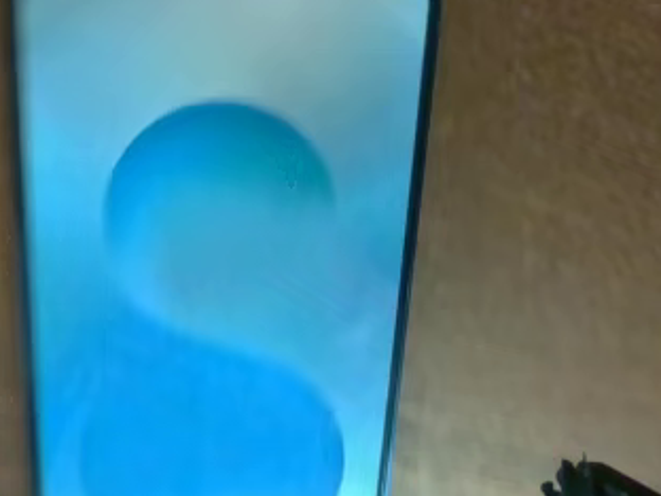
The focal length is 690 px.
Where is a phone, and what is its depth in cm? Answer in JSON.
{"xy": [221, 58], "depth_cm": 12.6}
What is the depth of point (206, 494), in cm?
14.8
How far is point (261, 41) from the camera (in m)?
0.126
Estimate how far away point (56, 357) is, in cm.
13.8
